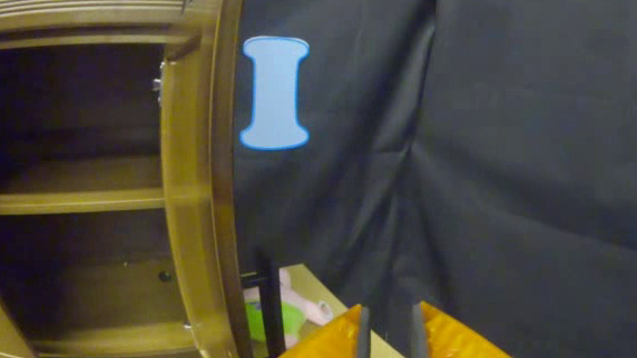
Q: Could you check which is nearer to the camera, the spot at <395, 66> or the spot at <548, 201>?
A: The spot at <548, 201>.
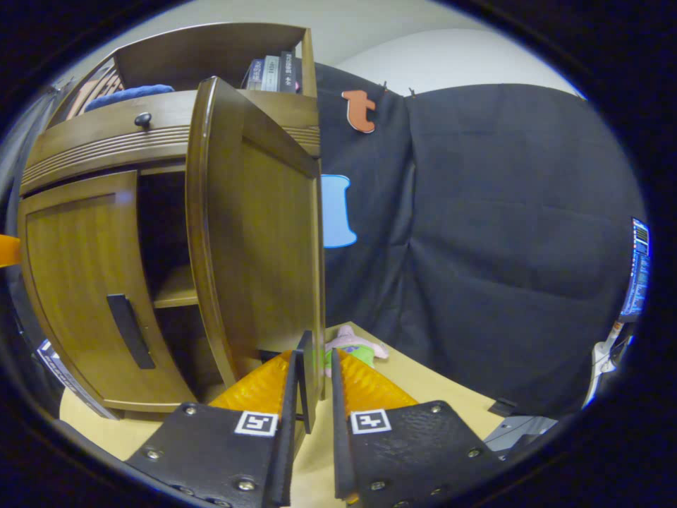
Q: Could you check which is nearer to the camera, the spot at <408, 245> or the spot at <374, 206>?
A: The spot at <374, 206>.
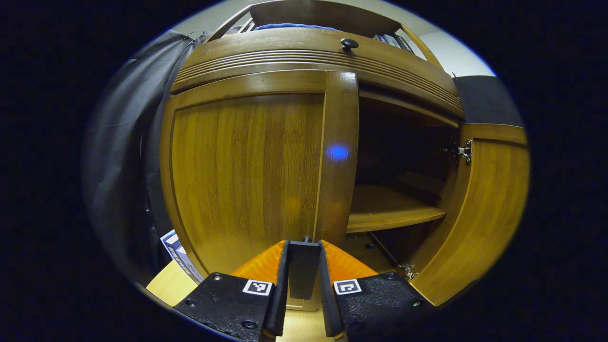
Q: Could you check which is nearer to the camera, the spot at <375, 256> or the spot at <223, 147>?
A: The spot at <223, 147>.
